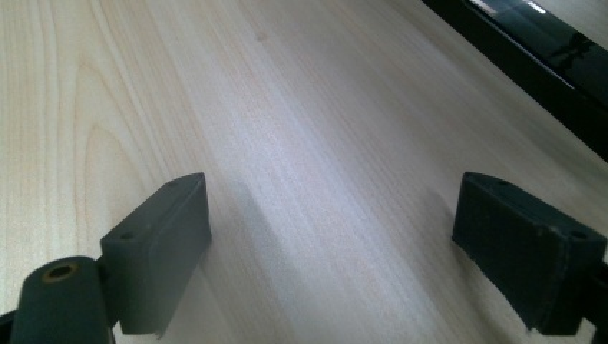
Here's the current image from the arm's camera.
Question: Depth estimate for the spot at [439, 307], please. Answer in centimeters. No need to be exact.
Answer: 9 centimeters.

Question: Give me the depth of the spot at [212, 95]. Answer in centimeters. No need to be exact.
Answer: 13 centimeters.

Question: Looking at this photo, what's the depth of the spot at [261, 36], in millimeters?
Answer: 151 millimeters.

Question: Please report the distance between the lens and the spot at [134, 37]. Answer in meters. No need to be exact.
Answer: 0.15 meters.

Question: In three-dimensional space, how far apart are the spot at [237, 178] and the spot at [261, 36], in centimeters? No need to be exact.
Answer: 8 centimeters.

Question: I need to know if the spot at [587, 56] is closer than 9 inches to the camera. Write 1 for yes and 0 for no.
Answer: 1

